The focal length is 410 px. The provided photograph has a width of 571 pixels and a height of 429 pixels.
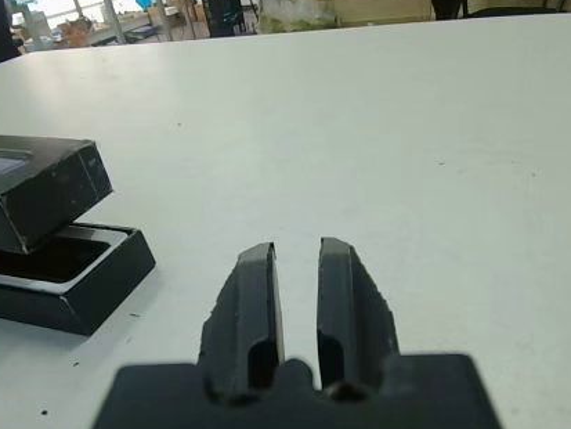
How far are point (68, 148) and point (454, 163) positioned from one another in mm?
204

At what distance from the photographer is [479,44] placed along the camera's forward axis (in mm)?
467

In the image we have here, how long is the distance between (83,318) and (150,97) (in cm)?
37.6

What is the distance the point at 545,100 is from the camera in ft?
1.009

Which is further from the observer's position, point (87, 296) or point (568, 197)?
point (568, 197)

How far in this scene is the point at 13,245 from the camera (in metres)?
0.169

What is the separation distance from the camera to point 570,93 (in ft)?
1.020

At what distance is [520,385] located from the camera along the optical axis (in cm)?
11.7

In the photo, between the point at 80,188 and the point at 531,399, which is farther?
the point at 80,188

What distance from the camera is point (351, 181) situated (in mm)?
247

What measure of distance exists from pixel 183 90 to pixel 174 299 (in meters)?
0.368

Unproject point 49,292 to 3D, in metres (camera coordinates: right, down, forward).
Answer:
(-0.094, 0.031, 0.164)

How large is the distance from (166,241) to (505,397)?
6.85 inches

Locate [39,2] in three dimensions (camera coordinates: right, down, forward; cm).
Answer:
(-219.0, -187.6, 399.8)

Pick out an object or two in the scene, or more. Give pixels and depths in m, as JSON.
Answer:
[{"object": "box", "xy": [55, 309], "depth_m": 0.167}]

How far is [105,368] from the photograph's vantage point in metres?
0.152

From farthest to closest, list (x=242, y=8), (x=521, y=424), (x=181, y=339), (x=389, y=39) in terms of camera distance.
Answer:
(x=242, y=8) > (x=389, y=39) > (x=181, y=339) > (x=521, y=424)

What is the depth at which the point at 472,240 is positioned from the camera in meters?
0.182
